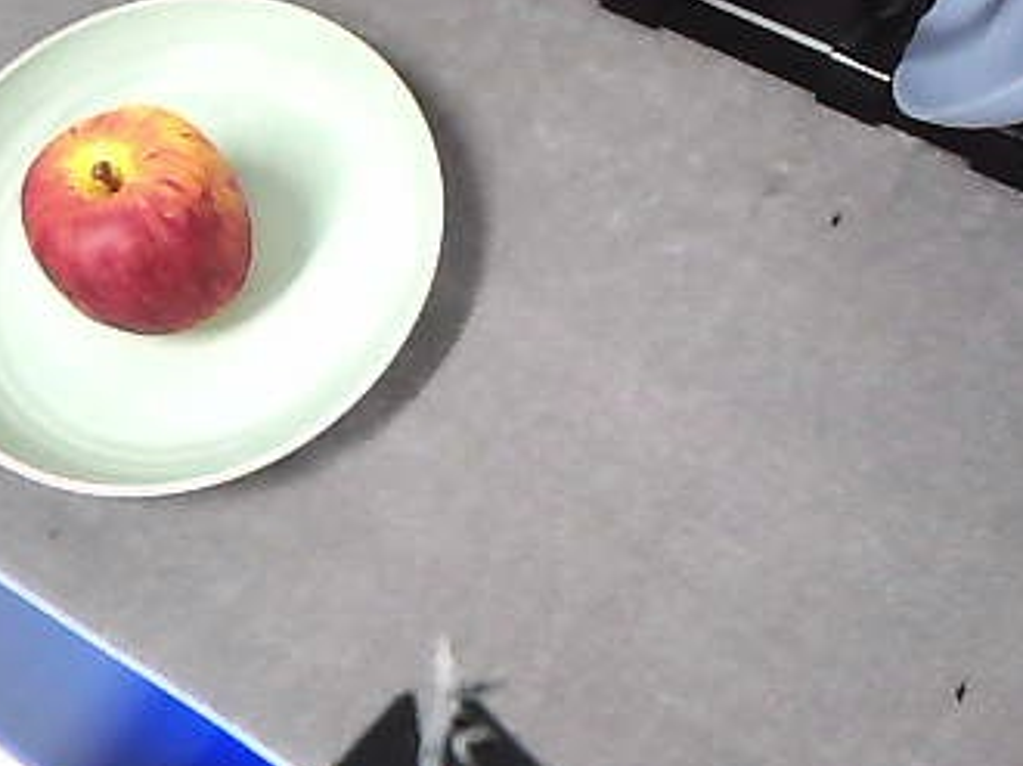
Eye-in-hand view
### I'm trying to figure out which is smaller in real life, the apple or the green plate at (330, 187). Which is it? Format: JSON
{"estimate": "apple"}

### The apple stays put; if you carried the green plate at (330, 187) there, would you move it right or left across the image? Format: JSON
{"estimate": "left"}

